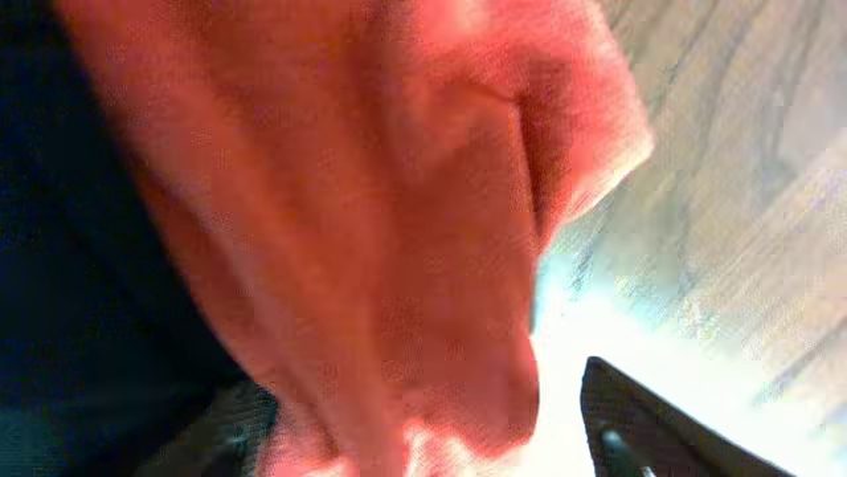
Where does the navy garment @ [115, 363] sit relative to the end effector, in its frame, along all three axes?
67 mm left, 6 mm up and 2 mm forward from the fingertips.
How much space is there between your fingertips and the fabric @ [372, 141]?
My estimate: 56 mm.
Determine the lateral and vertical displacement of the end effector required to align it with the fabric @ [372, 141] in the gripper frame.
The in-plane displacement from the gripper axis to the fabric @ [372, 141] amounts to 10 mm left and 52 mm up.
